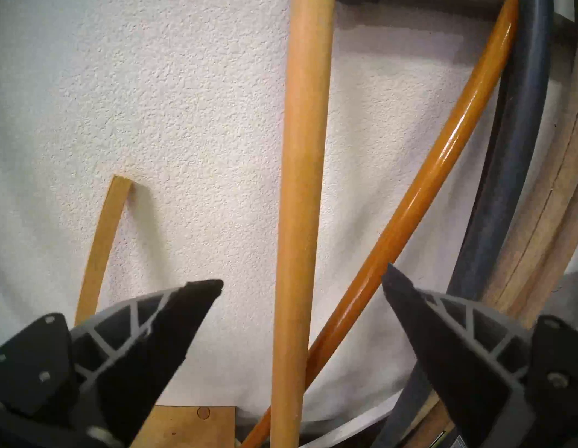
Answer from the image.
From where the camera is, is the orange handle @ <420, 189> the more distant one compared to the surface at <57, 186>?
no

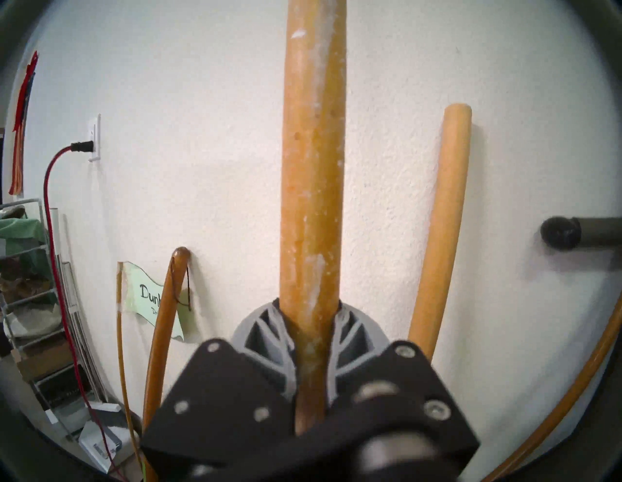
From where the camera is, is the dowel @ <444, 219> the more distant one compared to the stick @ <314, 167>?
yes

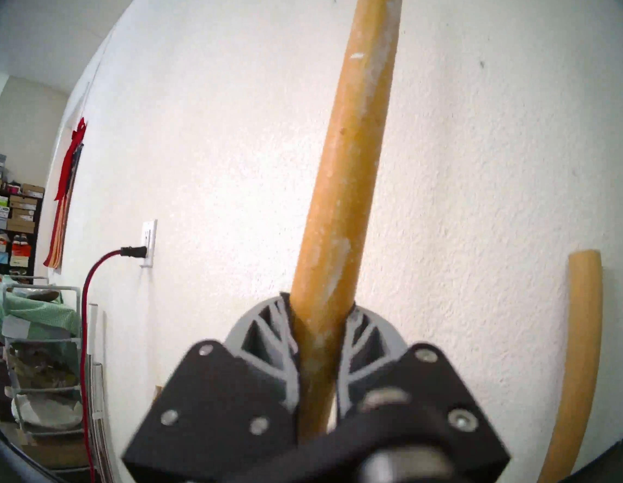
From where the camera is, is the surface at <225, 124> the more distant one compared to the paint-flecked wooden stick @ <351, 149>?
yes

